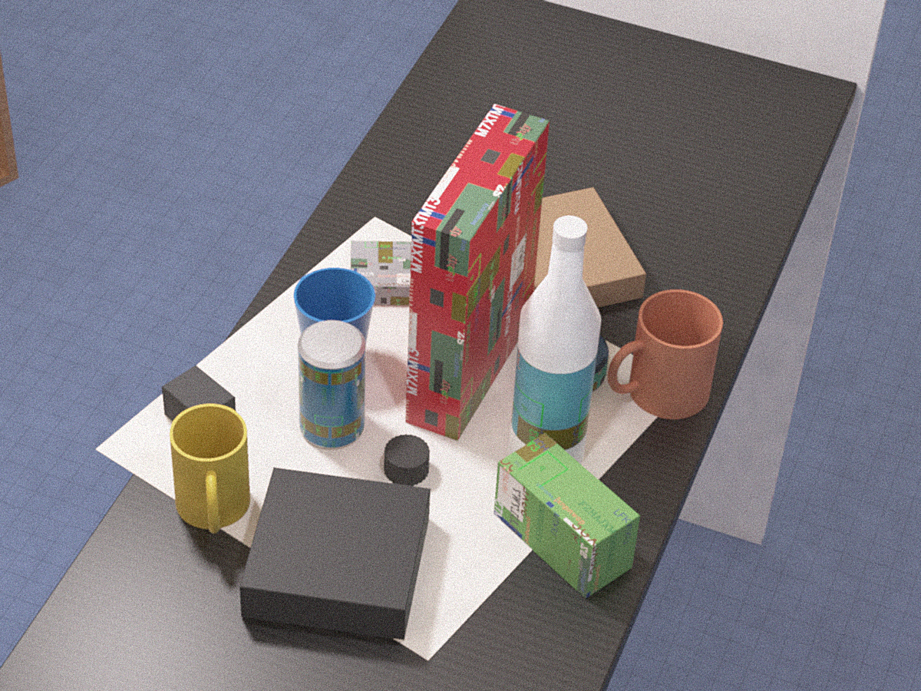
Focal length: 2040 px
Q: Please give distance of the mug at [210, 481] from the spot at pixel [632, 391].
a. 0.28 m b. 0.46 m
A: b.
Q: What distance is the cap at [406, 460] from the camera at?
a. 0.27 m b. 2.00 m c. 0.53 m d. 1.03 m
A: b.
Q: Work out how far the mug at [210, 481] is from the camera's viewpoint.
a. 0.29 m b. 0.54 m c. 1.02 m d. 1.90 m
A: d.
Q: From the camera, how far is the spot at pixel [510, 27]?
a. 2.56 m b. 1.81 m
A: a.
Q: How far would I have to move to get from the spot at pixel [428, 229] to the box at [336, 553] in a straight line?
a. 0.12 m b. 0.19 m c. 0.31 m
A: c.
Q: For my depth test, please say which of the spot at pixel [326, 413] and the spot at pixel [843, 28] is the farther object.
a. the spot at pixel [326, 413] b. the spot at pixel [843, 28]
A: b.
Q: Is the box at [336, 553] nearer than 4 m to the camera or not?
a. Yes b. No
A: a.
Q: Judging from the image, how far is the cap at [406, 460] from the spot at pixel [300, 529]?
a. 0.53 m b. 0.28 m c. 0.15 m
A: c.
